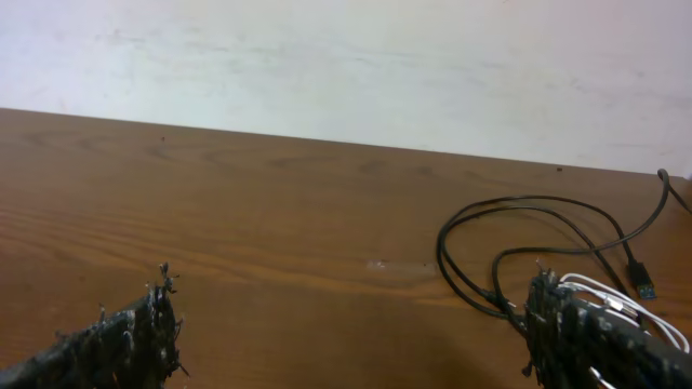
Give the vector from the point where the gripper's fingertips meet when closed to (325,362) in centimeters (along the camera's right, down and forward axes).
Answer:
(-1.2, 9.1, 16.4)

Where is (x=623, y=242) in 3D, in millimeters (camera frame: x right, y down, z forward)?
(330, 58, 409)

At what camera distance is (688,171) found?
22.89 inches

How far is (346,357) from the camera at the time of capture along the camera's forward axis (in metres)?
0.26

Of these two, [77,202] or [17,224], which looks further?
[77,202]

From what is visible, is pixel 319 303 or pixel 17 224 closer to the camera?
pixel 319 303

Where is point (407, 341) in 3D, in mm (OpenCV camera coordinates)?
(51, 119, 279)

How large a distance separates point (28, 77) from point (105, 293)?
53.9cm

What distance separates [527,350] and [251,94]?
517mm

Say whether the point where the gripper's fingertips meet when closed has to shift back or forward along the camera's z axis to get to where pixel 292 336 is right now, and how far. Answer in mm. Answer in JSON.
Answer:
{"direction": "forward", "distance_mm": 182}

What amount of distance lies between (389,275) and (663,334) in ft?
0.78

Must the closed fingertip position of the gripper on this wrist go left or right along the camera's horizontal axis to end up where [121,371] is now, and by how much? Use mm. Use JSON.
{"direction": "left", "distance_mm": 46}

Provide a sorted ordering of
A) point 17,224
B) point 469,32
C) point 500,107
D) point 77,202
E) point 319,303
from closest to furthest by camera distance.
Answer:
1. point 319,303
2. point 17,224
3. point 77,202
4. point 469,32
5. point 500,107

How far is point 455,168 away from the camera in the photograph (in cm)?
55.3

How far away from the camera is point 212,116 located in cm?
61.0

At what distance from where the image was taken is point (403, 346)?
27.6 cm

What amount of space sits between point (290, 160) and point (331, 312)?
29.3cm

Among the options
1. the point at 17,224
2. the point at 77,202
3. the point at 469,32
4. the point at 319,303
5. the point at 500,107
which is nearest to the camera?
the point at 319,303

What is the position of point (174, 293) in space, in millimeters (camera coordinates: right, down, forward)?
(-147, 88, 305)

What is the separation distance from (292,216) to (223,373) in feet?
0.65

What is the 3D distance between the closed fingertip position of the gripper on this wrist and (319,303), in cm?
22.2

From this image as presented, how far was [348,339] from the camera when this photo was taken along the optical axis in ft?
0.91

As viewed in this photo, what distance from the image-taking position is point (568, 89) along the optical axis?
533mm

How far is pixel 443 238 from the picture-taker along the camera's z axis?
396mm

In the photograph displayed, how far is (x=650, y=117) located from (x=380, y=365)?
588mm

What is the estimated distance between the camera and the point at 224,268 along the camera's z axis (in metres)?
0.34
